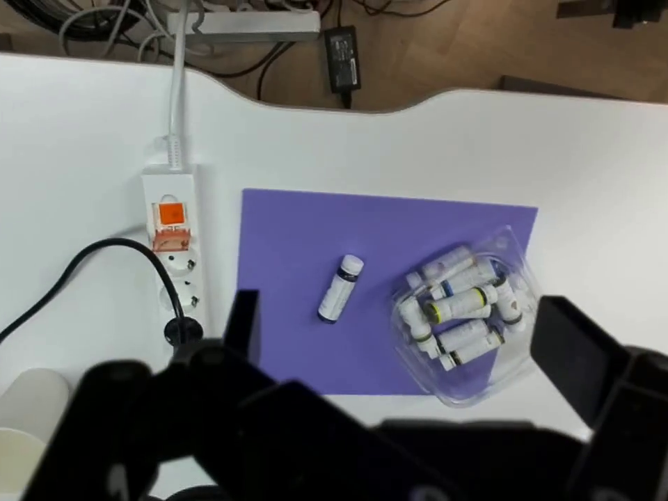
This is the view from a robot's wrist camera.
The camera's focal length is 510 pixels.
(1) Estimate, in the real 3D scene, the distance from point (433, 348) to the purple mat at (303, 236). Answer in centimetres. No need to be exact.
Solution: roughly 21cm
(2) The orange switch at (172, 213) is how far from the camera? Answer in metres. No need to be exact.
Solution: roughly 0.47m
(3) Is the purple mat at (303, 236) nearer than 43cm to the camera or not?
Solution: no
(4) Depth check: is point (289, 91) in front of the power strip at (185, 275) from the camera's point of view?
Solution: no
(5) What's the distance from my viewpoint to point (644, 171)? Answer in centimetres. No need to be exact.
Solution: roughly 59cm
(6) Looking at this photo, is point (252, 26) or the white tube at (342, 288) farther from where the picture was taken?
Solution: point (252, 26)
